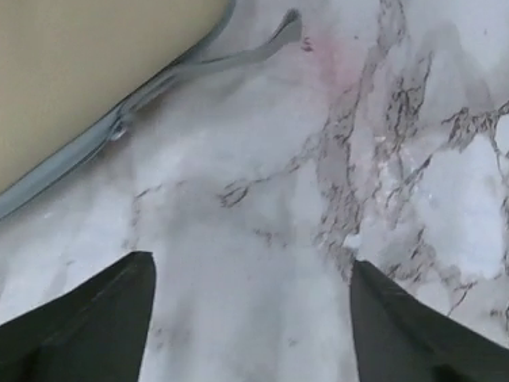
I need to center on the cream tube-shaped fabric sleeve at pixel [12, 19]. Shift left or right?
left

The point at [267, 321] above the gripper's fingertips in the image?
no

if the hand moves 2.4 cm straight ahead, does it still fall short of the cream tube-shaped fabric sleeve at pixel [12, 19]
yes

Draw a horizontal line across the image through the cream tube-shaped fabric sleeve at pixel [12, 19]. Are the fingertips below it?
yes

